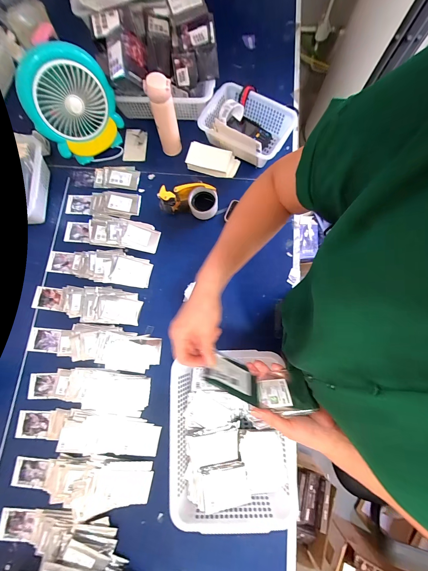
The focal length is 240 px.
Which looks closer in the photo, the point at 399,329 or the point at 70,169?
the point at 399,329

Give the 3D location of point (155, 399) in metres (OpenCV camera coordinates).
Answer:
(-0.159, 0.312, 0.653)

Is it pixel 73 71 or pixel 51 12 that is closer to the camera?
pixel 73 71

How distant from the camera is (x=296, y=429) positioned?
34.6 centimetres

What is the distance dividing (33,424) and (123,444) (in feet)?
0.85

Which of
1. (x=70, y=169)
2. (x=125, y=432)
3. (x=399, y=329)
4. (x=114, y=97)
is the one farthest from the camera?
(x=70, y=169)

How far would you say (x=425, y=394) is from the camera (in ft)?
0.55

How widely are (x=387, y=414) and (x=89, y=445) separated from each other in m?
0.68

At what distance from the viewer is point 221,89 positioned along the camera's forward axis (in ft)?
2.52

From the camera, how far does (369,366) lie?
21.1 centimetres

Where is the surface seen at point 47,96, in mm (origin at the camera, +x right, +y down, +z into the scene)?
(-445, -505, 640)

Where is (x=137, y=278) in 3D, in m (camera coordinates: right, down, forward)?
(-0.227, -0.022, 0.707)

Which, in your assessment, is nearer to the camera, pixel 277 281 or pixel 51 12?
pixel 277 281

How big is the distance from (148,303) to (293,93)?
939 millimetres

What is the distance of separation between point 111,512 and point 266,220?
0.76m

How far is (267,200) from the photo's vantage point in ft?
1.22

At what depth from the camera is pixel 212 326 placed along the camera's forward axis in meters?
0.35

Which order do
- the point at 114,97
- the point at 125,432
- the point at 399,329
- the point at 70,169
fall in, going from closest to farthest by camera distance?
the point at 399,329 → the point at 125,432 → the point at 114,97 → the point at 70,169

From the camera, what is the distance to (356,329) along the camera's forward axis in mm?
219

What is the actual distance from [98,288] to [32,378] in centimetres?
30.5

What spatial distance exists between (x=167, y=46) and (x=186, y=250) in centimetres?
57.5

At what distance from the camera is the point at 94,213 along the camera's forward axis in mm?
767

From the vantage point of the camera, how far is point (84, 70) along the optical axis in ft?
2.12
